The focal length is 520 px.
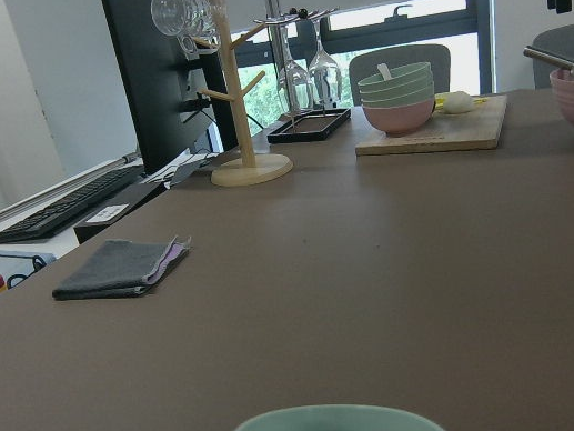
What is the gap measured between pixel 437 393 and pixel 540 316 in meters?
0.12

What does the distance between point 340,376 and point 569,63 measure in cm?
70.2

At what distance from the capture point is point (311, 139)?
1.05 m

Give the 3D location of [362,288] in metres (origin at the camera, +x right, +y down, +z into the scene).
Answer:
(0.072, 0.070, 0.493)

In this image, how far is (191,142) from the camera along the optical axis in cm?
103.0

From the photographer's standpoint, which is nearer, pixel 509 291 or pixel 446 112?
pixel 509 291

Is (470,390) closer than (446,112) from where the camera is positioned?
Yes

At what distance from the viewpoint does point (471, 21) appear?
2289mm

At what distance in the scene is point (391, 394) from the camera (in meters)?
0.36

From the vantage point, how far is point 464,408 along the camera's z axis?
0.33 meters

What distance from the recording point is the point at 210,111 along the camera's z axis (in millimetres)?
1143

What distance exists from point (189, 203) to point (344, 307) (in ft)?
1.35

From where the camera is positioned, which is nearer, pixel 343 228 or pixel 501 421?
pixel 501 421

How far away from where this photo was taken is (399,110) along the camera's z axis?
894mm

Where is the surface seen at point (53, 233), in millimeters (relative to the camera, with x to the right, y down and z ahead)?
(-432, 34, 969)

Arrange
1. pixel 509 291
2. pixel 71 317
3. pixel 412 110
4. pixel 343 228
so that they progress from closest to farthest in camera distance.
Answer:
pixel 509 291 → pixel 71 317 → pixel 343 228 → pixel 412 110

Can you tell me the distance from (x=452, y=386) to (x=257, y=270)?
10.34 inches

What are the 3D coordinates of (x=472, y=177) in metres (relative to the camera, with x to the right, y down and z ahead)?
(0.259, -0.054, 0.716)

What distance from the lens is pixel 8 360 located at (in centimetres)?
48.2

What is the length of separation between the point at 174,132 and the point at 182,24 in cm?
22.1

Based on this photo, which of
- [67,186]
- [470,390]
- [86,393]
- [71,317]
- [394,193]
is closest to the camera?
[470,390]

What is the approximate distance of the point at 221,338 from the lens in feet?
1.50

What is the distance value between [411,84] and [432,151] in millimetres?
125
